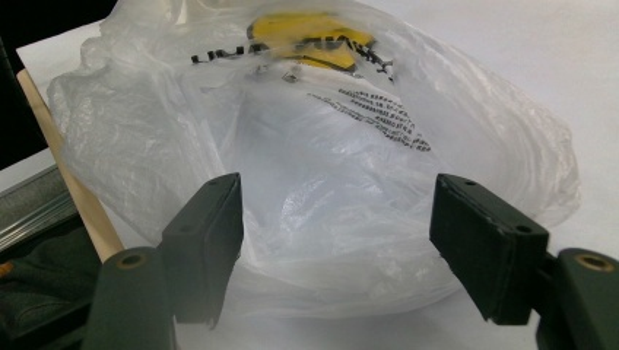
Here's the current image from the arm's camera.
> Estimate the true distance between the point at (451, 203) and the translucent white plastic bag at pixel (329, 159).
11.7 centimeters.
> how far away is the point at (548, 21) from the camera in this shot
30.6 centimeters.
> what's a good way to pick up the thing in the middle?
pinch a bunched fold of the thin plastic and lift slowly so it doesn't slip or tear.
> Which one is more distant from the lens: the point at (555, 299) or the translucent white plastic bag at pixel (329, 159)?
The translucent white plastic bag at pixel (329, 159).
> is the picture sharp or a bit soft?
a bit soft and grainy
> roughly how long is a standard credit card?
about 8.5 cm
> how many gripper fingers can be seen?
there are two gripper fingers, one on each side.
